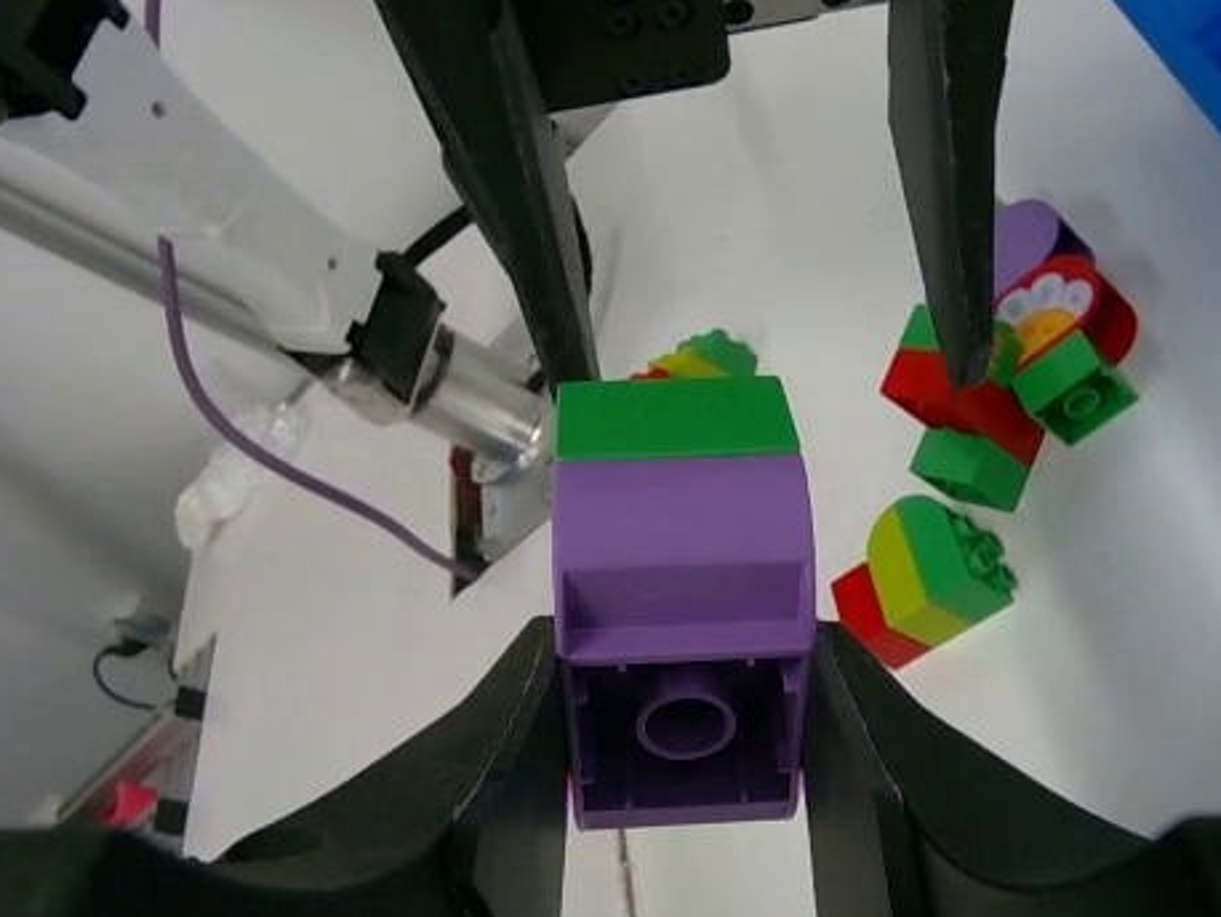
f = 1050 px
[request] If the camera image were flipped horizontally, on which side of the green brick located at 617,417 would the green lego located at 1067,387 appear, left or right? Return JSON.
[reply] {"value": "left"}
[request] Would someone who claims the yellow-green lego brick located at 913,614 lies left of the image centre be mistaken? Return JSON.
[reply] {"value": "yes"}
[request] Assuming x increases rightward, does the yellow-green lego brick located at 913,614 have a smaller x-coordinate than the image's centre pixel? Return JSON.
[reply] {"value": "no"}
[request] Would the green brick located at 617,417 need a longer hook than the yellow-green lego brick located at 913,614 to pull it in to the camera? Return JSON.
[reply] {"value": "no"}
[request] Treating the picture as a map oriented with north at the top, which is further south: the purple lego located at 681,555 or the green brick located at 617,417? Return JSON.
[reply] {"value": "the purple lego"}
